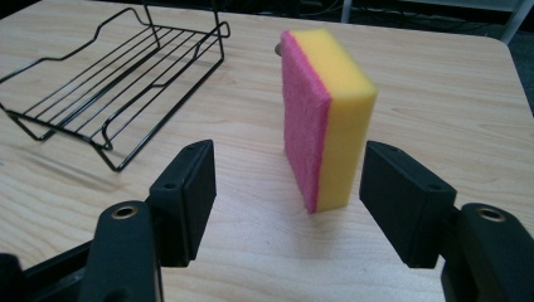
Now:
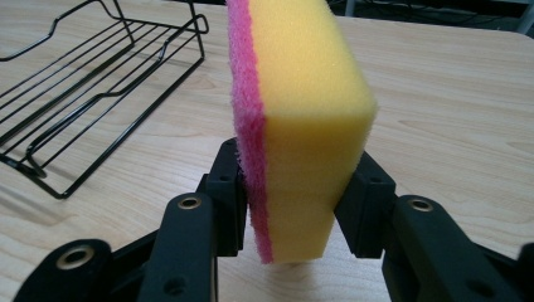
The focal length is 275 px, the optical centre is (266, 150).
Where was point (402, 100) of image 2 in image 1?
[394, 92]
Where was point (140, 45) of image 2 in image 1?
[169, 49]
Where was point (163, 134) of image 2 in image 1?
[195, 121]
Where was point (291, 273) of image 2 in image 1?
[309, 221]
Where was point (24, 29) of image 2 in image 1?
[58, 35]
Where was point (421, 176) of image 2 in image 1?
[410, 150]
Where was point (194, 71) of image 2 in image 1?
[216, 70]
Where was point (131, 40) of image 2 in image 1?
[158, 44]
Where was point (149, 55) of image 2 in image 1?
[178, 58]
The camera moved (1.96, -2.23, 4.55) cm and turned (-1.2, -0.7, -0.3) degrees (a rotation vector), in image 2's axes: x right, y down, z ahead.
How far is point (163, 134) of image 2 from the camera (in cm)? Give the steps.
Same point in image 1: (195, 121)
Lens distortion: small
With the camera's turn undone = (195, 121) rotated by (1.2, 0.7, 0.3) degrees = (199, 115)
Disparity in x = 199 − 163 = 36 px
Pixels from centre = 199 − 266 = -67 px
Depth = (focal length × move right − pixels from centre × move ahead) / disparity = (275 × 1.96 − (-67) × 4.55) / 36 = (539 − (-304.85)) / 36 = 843.85 / 36 = 23.4 cm
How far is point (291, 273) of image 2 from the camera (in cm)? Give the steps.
Same point in image 1: (309, 221)
Lens distortion: small
With the camera's turn undone = (309, 221) rotated by (1.2, 0.7, 0.3) degrees = (312, 215)
Disparity in y = 215 − 273 = -58 px
Pixels from centre = 215 − 150 = 65 px
Depth = (focal length × move down − pixels from centre × move ahead) / disparity = (275 × (-2.23) − 65 × 4.55) / (-58) = (-613.25 − 295.75) / (-58) = -909 / (-58) = 15.7 cm
